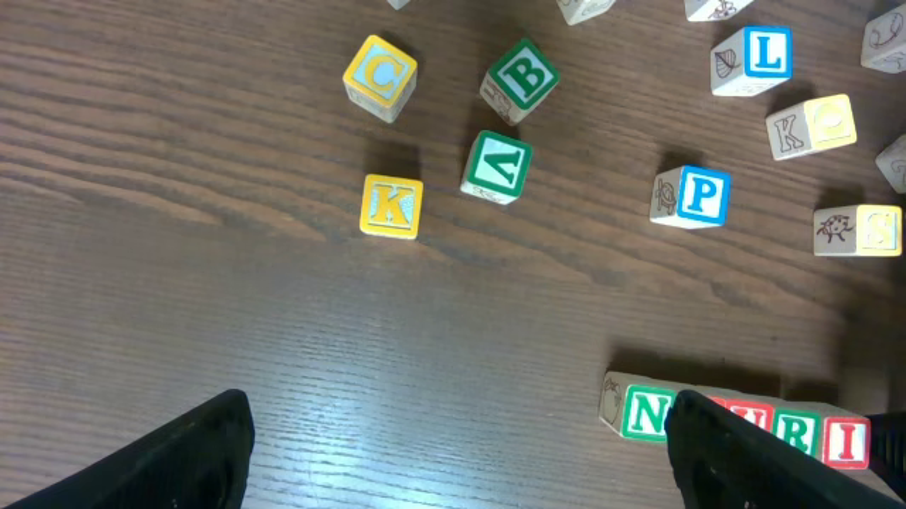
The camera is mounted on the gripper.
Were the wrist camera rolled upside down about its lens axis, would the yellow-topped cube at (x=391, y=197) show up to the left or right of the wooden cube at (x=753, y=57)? right
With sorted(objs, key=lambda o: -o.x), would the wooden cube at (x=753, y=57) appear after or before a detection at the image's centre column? before
